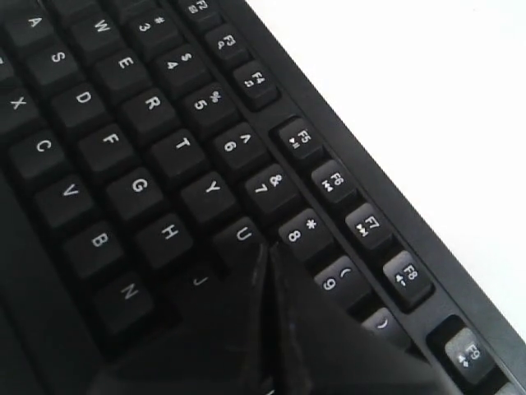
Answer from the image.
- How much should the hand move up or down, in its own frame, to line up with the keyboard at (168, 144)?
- 37 mm up
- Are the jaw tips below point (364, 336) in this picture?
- No
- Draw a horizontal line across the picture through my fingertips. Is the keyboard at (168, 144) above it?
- Yes
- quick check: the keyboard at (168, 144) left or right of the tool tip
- Left
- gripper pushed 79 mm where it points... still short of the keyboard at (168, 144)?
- No
